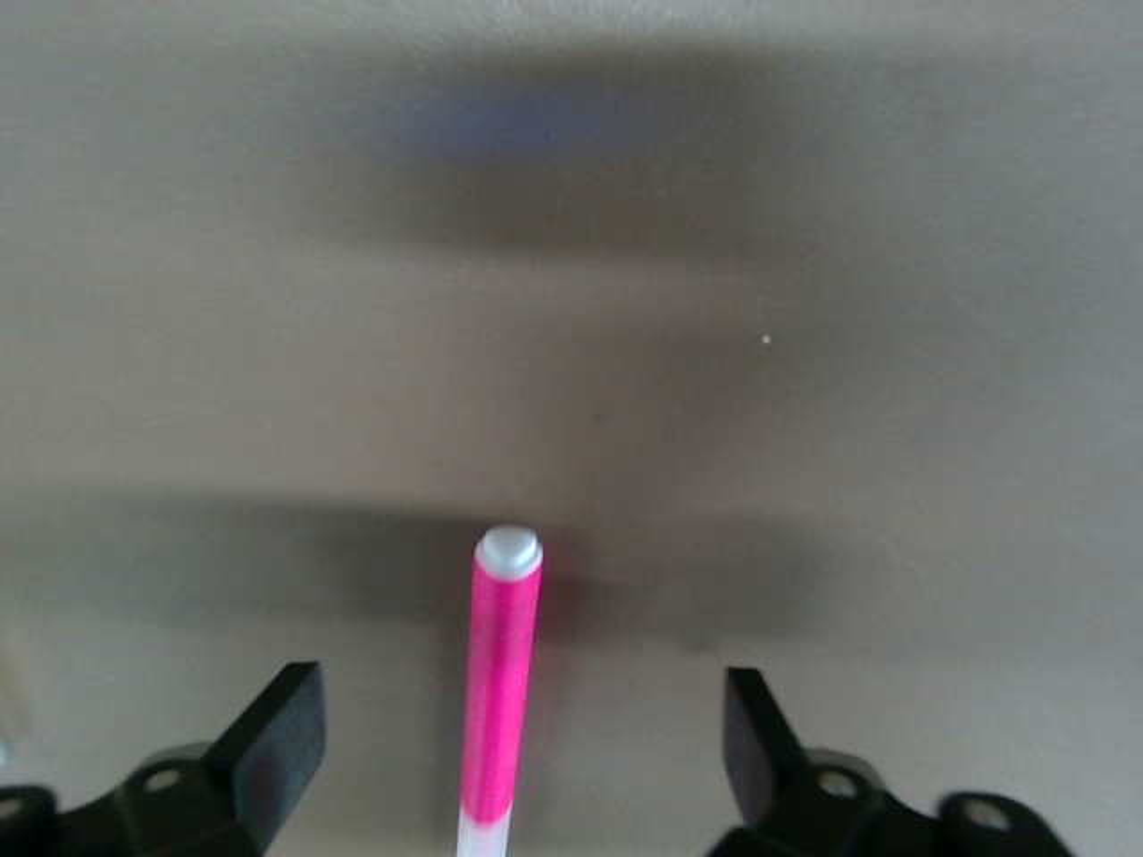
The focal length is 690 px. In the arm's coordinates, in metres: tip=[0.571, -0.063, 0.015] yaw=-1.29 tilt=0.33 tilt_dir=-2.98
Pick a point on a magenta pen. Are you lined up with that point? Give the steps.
Magenta pen: pixel (499, 700)
Spot straight below the gripper: (534, 646)
Error right in the picture ≈ -0.010 m
Error up in the picture ≈ -0.016 m
Picture right, in the arm's axes = (cos(yaw), sin(yaw)) = (cos(-1.29), sin(-1.29)) = (0.277, -0.961)
Picture up, in the arm's axes = (-sin(yaw), cos(yaw)) = (0.961, 0.277)
Move = error right · picture right + error up · picture up = -0.010 · (0.277, -0.961) + (-0.016) · (0.961, 0.277) = (-0.018, 0.005) m
New position = tip + move = (0.571, -0.063) + (-0.018, 0.005) = (0.553, -0.058) m
Length of the move = √((-0.018)² + 0.005²) = 0.019 m
Lined up (within 0.02 m)? 0.019 < 0.02, so yes
